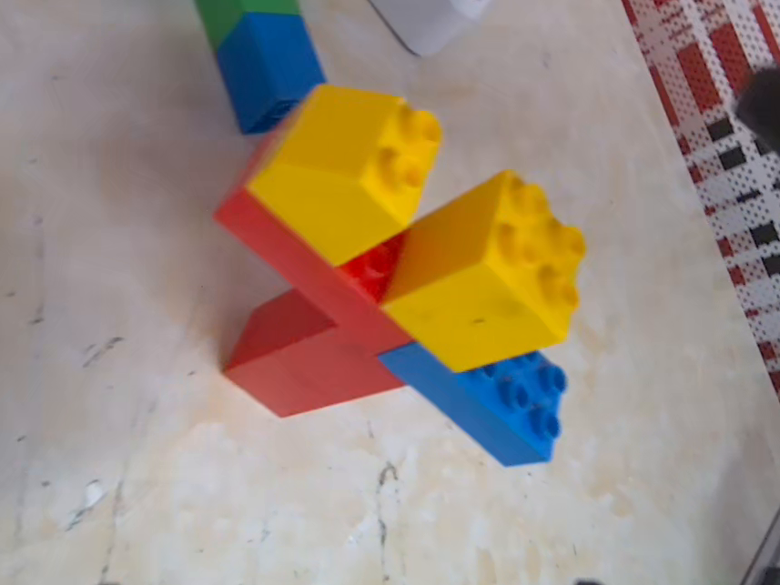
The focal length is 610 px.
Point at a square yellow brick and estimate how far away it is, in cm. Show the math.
Position in the image: (482, 291)
Edges: (422, 344), (555, 217)
Size in pixels = sqrt((555 - 422)^2 + (344 - 217)^2) = 184 px
Actual size ≈ 4.8 cm
Depth = focal length * actual size / size in pixels = 610 * 4.8 / 184 = 15.9 cm
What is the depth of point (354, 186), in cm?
14.0
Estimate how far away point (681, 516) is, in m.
0.423
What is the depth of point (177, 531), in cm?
21.3
